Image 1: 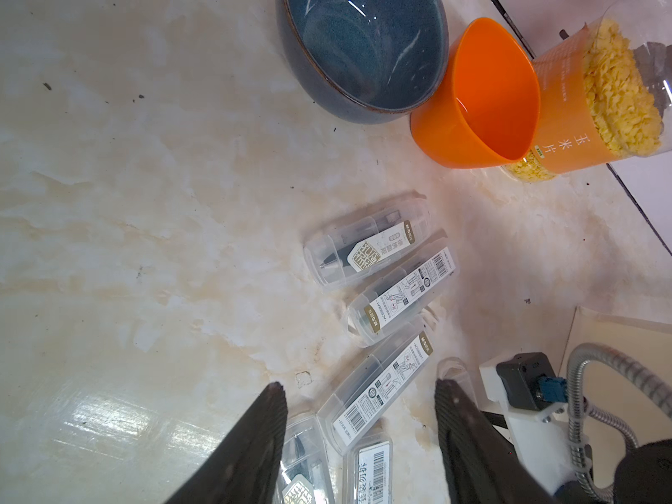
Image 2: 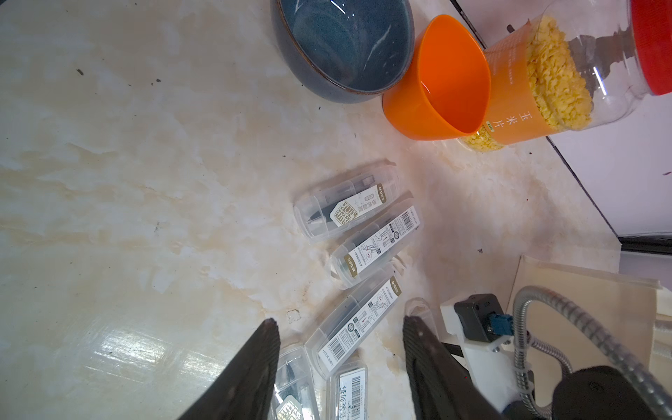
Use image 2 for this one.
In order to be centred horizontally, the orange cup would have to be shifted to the left.
